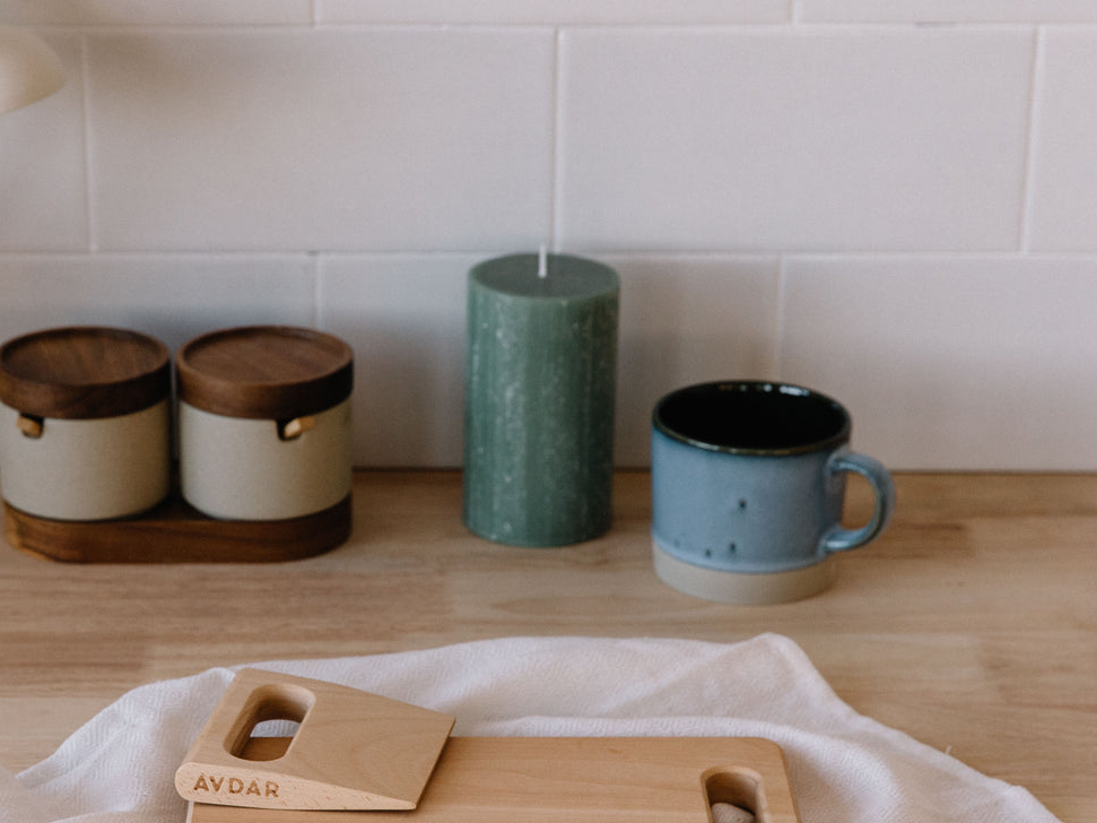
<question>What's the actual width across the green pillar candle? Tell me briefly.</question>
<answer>The green pillar candle: about 7 cm.</answer>
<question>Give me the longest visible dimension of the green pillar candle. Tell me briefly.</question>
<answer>It's about 14 cm long.</answer>
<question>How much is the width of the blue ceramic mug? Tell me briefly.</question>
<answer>About 11 cm.</answer>
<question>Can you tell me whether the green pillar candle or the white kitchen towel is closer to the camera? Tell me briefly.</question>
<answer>Going with the white kitchen towel.</answer>
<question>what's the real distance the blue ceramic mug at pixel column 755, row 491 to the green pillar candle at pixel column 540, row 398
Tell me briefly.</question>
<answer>It's about 11 cm.</answer>
